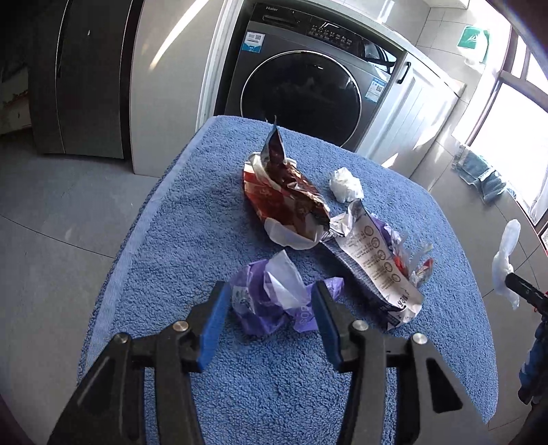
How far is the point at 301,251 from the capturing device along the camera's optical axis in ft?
0.66

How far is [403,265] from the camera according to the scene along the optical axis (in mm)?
177

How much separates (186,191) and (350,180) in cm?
21.0

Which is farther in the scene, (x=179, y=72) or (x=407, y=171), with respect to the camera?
(x=407, y=171)

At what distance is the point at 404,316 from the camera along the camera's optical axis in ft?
0.50

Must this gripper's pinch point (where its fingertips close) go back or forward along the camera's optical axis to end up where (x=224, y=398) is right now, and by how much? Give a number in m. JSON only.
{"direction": "back", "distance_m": 0.030}

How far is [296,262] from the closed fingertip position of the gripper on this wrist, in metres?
0.07

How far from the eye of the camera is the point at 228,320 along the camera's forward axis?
5.45 inches

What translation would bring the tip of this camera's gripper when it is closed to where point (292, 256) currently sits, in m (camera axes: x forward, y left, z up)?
(0.064, -0.021, 0.010)

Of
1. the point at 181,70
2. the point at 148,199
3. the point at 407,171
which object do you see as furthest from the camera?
the point at 407,171

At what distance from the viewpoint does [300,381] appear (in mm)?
120

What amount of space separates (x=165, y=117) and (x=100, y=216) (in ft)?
1.59

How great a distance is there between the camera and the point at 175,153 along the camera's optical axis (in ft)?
2.61

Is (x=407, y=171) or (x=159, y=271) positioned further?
(x=407, y=171)

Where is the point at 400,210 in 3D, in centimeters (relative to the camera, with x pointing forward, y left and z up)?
(32.8, -23.6, 3.6)

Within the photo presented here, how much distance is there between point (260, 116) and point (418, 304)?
31.68 inches

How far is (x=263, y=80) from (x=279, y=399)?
0.84 metres

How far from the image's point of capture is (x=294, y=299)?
0.395ft

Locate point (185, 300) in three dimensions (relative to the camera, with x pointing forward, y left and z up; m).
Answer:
(0.140, 0.063, -0.051)

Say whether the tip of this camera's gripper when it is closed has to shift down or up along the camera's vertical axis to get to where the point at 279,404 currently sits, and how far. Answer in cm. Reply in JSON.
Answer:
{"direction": "down", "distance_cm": 8.3}

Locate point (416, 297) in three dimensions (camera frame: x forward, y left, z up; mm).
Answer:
(170, -150, -69)

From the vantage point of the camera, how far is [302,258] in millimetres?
197

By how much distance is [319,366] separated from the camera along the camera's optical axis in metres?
0.13

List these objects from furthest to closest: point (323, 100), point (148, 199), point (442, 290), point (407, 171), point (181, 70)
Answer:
point (407, 171) > point (323, 100) > point (181, 70) > point (442, 290) > point (148, 199)

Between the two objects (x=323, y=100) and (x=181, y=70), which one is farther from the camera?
(x=323, y=100)

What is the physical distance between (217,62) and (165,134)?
1.185ft

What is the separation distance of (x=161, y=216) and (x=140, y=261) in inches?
2.06
